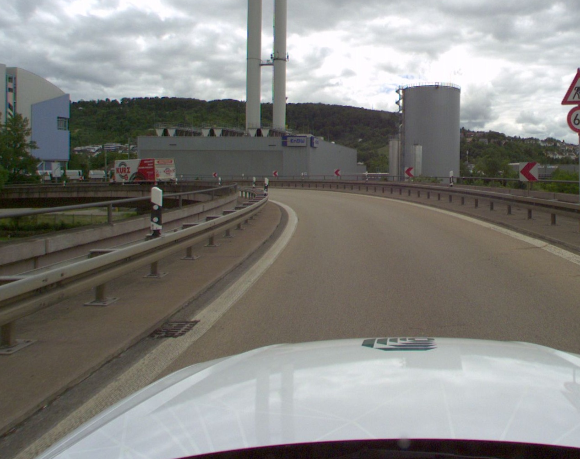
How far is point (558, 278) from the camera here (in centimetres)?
546

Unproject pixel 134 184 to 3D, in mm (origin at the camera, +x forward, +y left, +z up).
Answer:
(56025, 17112, 5311)

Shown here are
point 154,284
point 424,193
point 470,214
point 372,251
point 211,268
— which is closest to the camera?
point 154,284

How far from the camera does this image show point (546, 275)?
5547 mm

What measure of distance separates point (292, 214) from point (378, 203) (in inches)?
187

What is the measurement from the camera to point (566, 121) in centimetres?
834

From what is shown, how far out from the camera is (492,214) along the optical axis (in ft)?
40.5

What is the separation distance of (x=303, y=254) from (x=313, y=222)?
557 cm

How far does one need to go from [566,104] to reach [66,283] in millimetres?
9174

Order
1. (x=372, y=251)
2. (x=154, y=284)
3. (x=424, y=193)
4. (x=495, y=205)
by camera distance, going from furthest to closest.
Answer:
1. (x=424, y=193)
2. (x=495, y=205)
3. (x=372, y=251)
4. (x=154, y=284)

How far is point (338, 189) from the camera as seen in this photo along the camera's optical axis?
112ft

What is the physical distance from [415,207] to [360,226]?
5.73 meters

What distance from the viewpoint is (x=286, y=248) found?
9.66 meters

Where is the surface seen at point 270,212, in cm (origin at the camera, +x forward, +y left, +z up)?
(1821, 64, 69)

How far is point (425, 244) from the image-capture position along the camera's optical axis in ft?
29.2

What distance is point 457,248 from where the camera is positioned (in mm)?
8066

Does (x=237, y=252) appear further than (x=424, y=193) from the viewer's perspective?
No

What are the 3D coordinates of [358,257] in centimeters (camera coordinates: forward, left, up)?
(808, -125, -52)

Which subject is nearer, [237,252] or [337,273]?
[337,273]

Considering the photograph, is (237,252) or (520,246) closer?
(520,246)

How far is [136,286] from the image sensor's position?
667cm

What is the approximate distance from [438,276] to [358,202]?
1544 centimetres

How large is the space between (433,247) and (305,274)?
292 cm
